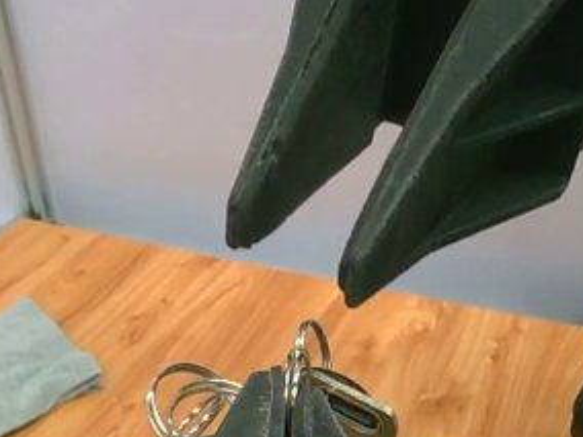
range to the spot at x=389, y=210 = 5.9 in
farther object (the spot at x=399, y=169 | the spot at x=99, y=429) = The spot at x=99, y=429
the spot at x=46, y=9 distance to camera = 37.5 in
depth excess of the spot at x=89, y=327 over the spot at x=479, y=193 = 24.7 in
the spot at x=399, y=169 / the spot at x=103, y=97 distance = 34.2 in
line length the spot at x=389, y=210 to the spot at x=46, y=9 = 35.0 in
